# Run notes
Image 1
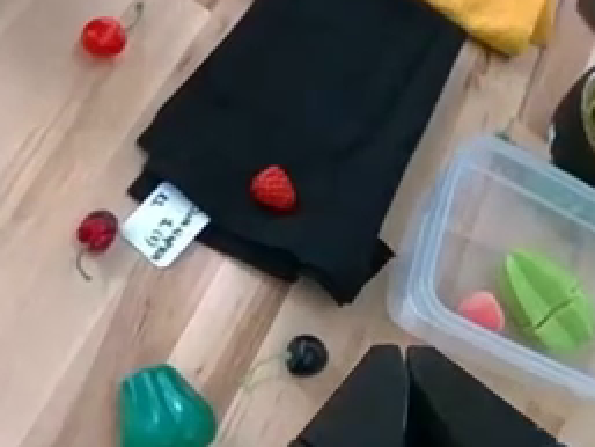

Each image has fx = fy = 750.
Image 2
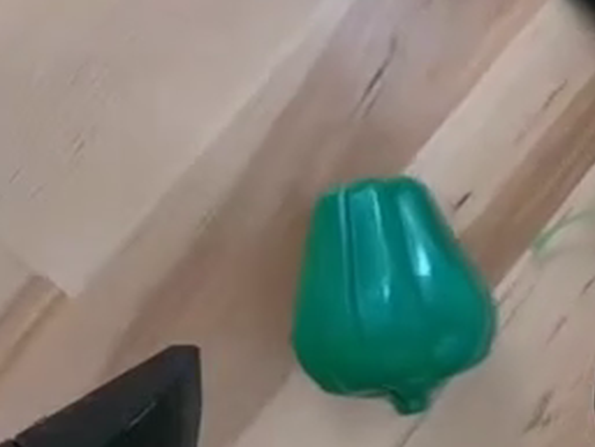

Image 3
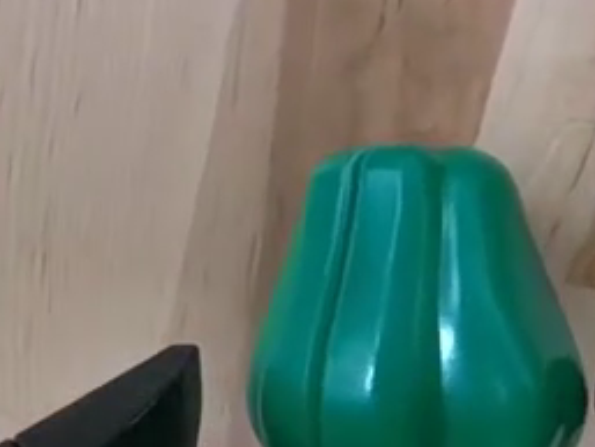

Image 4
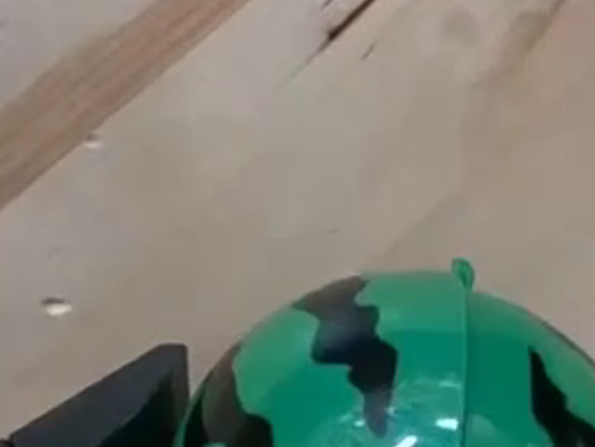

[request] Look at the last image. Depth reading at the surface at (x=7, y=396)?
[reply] Somewhere near 11.4 cm.
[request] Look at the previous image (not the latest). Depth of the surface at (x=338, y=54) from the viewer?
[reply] 12.6 cm.
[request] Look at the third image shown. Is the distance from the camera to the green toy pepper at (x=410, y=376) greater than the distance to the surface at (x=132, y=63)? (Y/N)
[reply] N
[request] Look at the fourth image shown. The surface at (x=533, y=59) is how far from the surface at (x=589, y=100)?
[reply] The distance is about 1.2 cm.
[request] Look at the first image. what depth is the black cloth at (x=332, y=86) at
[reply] The camera is 51.1 cm from the black cloth at (x=332, y=86).
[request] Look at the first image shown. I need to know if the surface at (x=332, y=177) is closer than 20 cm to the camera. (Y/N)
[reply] N
